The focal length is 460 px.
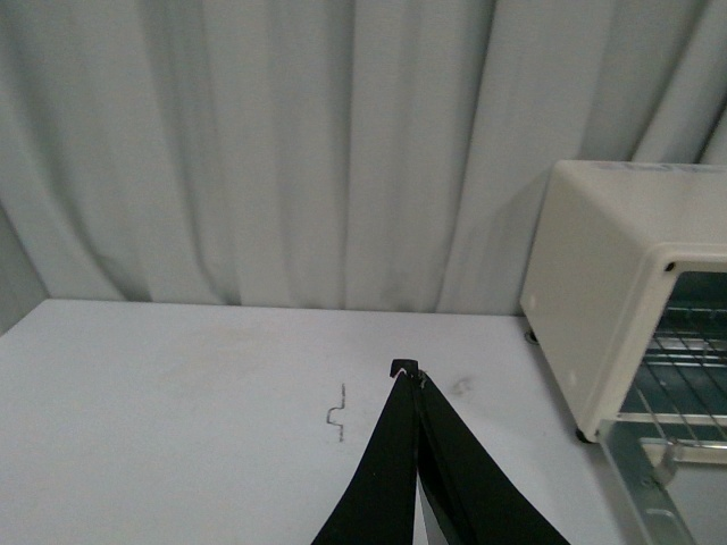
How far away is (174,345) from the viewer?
51.9 cm

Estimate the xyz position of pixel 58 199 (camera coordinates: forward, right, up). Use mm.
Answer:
(503, -341, 90)

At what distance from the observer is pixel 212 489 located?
1.201 feet

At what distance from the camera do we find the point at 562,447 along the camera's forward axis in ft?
1.318

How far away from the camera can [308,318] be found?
570 mm

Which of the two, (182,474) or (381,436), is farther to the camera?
(182,474)

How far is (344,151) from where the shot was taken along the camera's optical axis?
0.467 metres

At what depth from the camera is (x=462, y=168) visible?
47.2 cm

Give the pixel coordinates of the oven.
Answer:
(602, 285)

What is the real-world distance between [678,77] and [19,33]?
2.034 feet

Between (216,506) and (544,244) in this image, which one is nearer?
(216,506)

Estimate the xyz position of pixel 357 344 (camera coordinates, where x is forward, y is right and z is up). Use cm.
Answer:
(52.7, -0.7, -7.6)

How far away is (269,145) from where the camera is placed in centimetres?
46.0

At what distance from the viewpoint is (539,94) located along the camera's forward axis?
42.7 cm

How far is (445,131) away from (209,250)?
305mm

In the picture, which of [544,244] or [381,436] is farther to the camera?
[544,244]

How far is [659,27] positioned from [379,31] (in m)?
0.256
